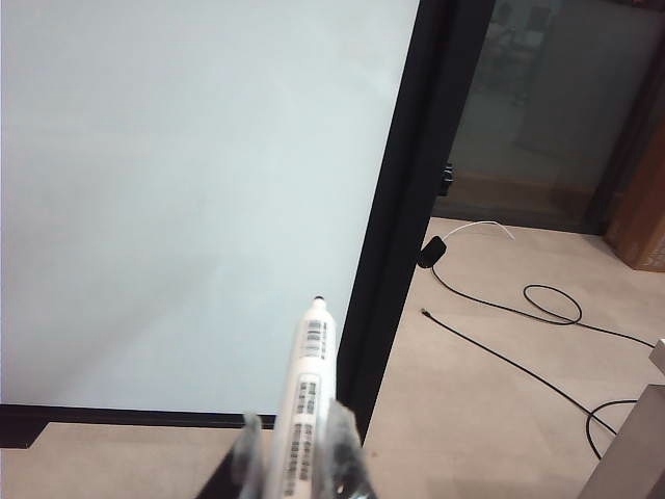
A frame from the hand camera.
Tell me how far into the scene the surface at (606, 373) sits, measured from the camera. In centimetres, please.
Around 164.7 centimetres.

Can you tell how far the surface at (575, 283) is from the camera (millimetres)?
Around 2222 millimetres.

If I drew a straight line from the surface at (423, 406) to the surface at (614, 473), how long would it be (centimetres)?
Around 87.6 centimetres.

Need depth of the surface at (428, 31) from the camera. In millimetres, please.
Around 255 millimetres.

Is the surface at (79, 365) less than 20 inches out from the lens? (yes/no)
Yes.

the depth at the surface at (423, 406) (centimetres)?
Around 133.3 centimetres.

